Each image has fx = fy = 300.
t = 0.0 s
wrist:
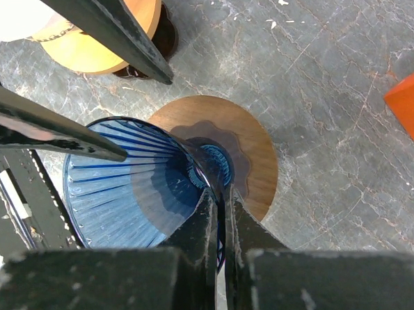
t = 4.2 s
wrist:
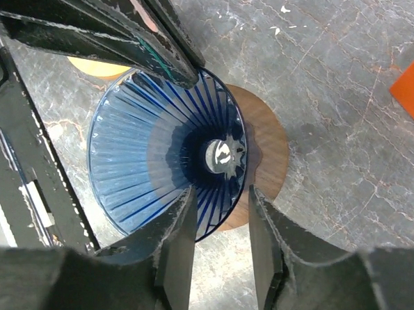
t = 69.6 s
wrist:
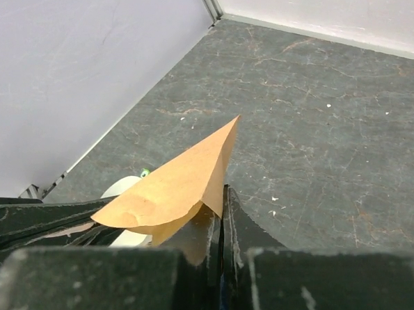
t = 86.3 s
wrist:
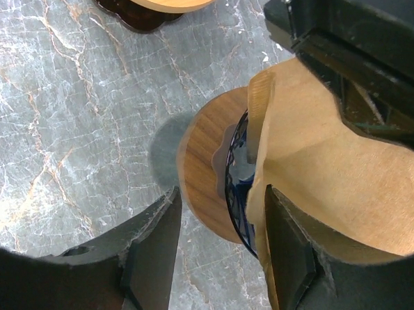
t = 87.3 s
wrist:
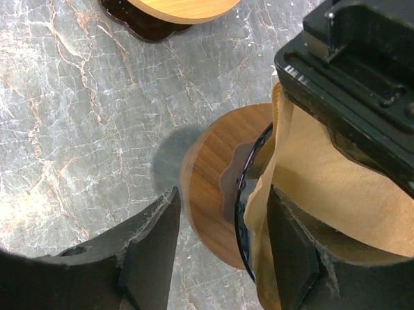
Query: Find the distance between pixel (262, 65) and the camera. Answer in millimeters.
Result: 332 mm.
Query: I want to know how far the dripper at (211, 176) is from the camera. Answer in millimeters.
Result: 162 mm.
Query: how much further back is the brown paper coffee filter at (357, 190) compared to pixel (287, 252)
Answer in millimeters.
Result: 54 mm.
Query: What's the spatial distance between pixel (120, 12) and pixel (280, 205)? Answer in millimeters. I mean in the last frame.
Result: 242 mm.
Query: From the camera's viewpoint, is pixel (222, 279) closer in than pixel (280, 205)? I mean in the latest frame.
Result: No.
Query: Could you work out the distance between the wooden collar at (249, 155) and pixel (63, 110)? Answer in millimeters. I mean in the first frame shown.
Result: 294 mm.
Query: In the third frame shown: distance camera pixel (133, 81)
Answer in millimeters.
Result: 880 mm.
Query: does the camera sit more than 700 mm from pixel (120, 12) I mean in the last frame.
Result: No.
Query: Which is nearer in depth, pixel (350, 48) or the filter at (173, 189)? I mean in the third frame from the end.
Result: The filter at (173, 189).
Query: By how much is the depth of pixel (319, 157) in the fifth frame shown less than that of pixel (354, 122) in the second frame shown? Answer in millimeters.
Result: 145 mm.
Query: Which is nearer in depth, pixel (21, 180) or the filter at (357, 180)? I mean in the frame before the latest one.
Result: The filter at (357, 180).
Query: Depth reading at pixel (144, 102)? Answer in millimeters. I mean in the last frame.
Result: 289 mm.
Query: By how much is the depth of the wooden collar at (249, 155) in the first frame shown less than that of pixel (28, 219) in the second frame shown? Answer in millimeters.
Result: 253 mm.
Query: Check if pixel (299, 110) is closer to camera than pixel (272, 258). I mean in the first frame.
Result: No.
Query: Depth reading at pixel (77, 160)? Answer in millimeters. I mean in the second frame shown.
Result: 419 mm.
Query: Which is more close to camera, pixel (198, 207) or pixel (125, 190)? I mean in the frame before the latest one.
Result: Pixel (198, 207).
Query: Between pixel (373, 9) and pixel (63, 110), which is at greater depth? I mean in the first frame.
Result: Pixel (63, 110).
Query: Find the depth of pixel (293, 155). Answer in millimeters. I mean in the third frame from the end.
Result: 513 mm.
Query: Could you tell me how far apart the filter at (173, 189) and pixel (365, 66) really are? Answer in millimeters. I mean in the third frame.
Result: 546 mm.
